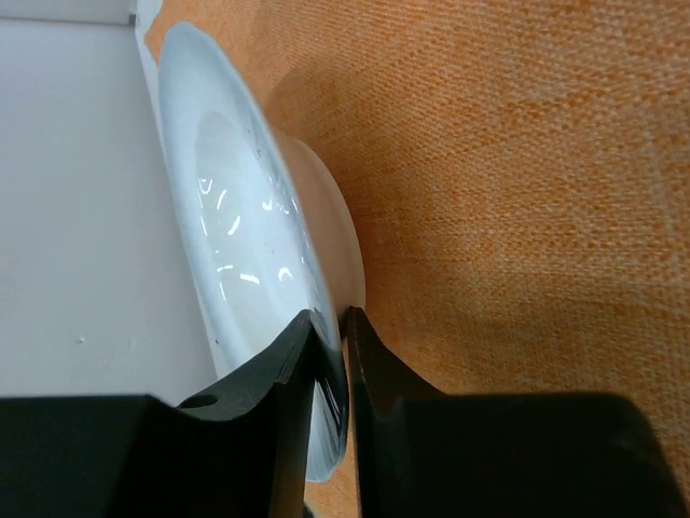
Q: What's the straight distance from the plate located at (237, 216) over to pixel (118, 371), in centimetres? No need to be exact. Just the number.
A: 55
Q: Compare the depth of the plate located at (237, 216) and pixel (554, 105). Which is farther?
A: plate located at (237, 216)
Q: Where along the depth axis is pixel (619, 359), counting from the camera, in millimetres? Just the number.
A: 93
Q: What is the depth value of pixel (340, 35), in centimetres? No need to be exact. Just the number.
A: 16
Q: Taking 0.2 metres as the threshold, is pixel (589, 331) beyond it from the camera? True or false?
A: False.
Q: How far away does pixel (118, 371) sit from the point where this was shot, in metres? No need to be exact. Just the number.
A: 0.65
